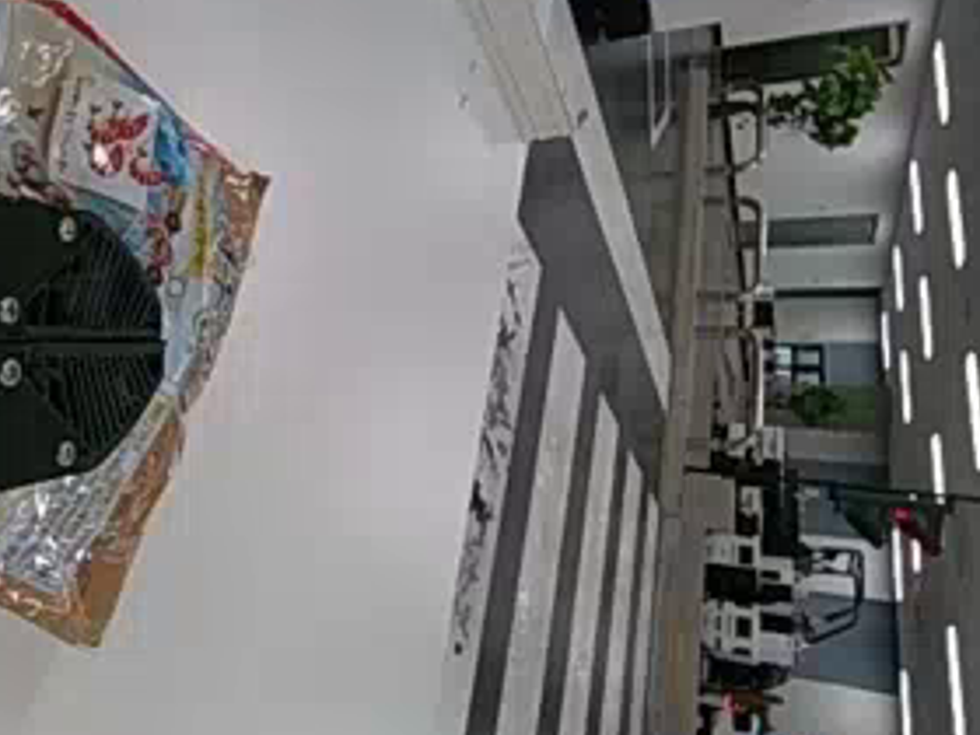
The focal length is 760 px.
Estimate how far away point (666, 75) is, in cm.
651.3
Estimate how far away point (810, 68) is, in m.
9.478
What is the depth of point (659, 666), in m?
5.976
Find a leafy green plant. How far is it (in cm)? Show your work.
Position in the image: (824, 110)
Edges: (815, 77), (856, 134)
Apparent span = √((856 - 815)² + (134 - 77)²) = 70 px
Physical span ≈ 73.9 cm
Distance from the camera = focal length · physical span / apparent span = 760 · 73.9 / 70 = 802.3 cm
